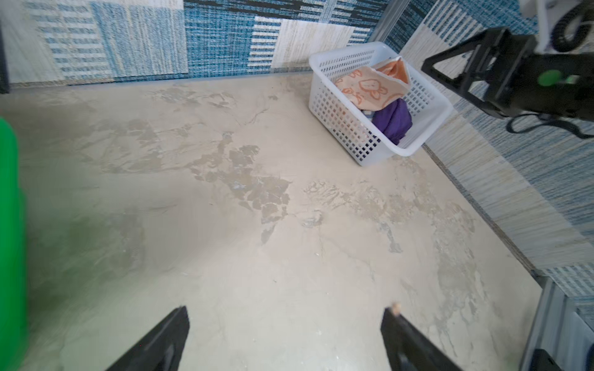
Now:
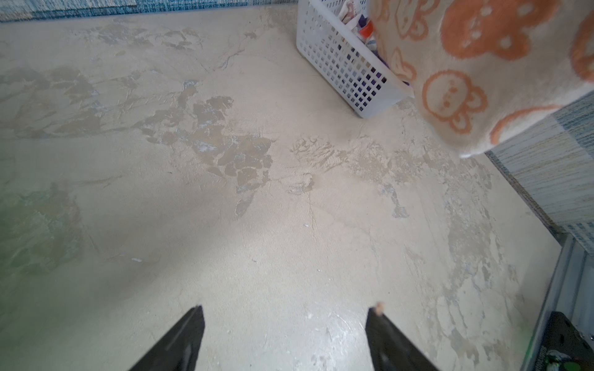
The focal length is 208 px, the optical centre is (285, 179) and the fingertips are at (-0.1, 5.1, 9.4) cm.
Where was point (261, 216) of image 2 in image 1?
[280, 244]
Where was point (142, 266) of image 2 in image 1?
[188, 279]
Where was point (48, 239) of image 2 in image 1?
[120, 251]
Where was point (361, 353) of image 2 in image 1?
[363, 369]
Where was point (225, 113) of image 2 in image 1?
[253, 159]
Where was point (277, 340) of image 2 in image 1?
[293, 352]
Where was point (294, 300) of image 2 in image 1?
[307, 317]
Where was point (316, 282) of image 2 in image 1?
[325, 303]
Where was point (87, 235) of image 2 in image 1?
[148, 251]
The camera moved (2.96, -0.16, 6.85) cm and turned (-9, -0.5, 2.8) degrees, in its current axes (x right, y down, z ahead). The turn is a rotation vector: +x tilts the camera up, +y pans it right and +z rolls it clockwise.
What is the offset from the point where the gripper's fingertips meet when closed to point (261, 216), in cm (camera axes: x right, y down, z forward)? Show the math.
Same point in image 1: (280, 244)
Lens distortion: small
Without the rotation = (280, 244) rotated by (9, 0.5, -2.8) degrees = (284, 210)
Disparity in x = 284 - 261 = 23 px
Pixels from centre = 284 - 285 = -1 px
Depth = (focal length * move right - pixels from centre * move ahead) / disparity = (208 * 2.96 - (-1) * 6.85) / 23 = (615.68 - (-6.85)) / 23 = 622.53 / 23 = 27.1 cm
Right of the camera ~ -3.1 cm
Down from the camera ~ 4.5 cm
From the fingertips = (right, down, depth) - fingertips = (-3.1, 4.5, 27.1) - (-0.1, 5.1, 9.4) = (-3.0, -0.6, 17.7) cm
Between the fingers? no
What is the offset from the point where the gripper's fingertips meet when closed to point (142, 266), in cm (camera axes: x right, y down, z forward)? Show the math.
Same point in image 1: (188, 279)
Lens distortion: small
Without the rotation = (188, 279) rotated by (9, 0.5, -2.8) degrees = (200, 245)
Disparity in x = 200 - 142 = 58 px
Pixels from centre = 200 - 285 = -85 px
Depth = (focal length * move right - pixels from centre * move ahead) / disparity = (208 * 2.96 - (-85) * 6.85) / 58 = (615.68 - (-582.25)) / 58 = 1197.93 / 58 = 20.7 cm
Right of the camera ~ -14.1 cm
Down from the camera ~ 8.2 cm
From the fingertips = (right, down, depth) - fingertips = (-14.1, 8.2, 20.7) - (-0.1, 5.1, 9.4) = (-14.0, 3.1, 11.3) cm
Between the fingers? no
